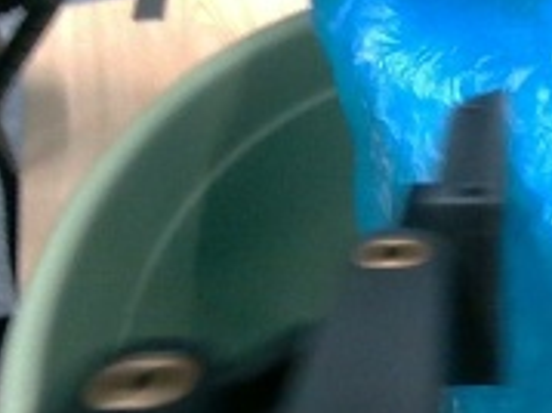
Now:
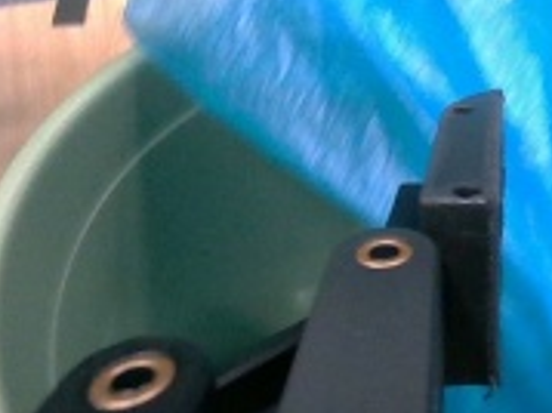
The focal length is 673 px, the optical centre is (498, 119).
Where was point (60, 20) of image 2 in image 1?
[140, 14]
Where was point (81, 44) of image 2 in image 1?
[161, 39]
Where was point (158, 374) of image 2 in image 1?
on the gripper
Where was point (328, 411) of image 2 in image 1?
on the gripper
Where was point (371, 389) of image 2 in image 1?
on the gripper
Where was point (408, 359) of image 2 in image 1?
on the gripper
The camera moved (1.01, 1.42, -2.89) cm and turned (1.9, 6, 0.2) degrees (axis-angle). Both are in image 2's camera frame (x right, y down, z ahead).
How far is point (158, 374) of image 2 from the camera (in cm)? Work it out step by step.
Same point in image 1: it moves with the camera, so can't triangulate
Depth by eye: about 5.6 cm
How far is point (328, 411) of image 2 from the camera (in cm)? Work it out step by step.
Same point in image 1: it moves with the camera, so can't triangulate
Depth by eye: about 5.0 cm
